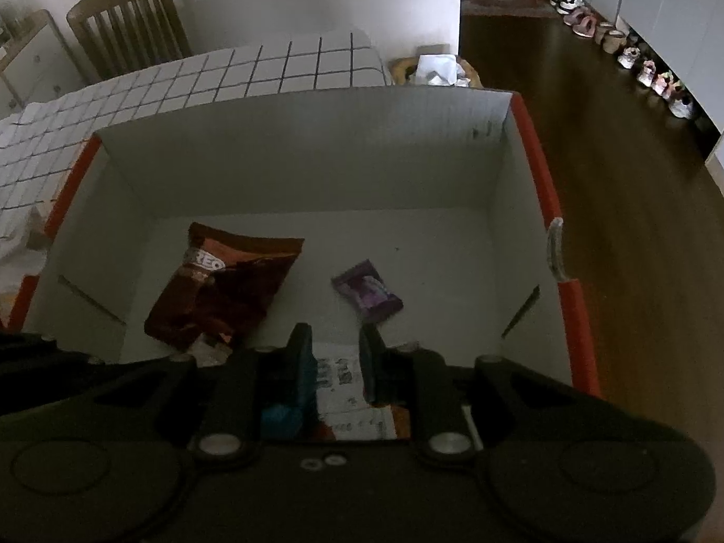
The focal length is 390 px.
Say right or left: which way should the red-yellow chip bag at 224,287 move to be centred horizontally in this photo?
right
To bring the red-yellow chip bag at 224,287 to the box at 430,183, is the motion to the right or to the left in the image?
right
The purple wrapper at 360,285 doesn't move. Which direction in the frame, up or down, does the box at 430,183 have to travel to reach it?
down
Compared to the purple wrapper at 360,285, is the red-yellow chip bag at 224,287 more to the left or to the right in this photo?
left
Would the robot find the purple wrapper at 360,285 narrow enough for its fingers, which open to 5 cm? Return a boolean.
true
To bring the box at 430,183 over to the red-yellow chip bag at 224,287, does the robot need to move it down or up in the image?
down
